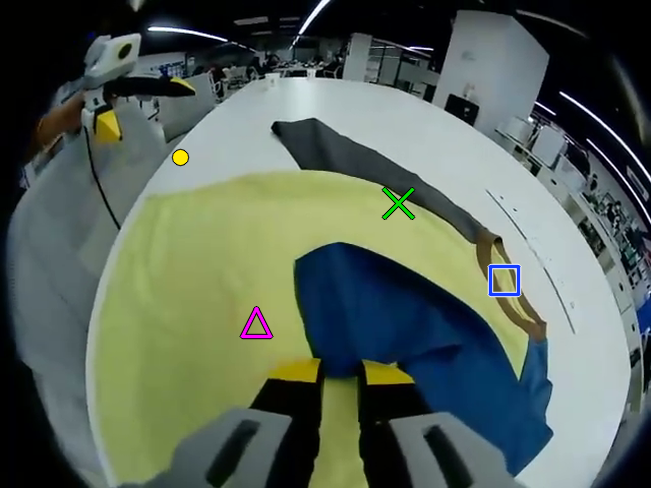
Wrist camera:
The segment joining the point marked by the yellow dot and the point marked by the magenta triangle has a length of 33.4 cm.
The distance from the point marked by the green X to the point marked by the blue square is 14.6 cm.
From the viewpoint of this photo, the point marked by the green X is 21.7 cm away.
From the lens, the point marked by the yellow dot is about 26.5 cm away.
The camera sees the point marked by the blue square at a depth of 17.8 cm.
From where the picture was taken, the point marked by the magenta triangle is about 13.1 cm away.
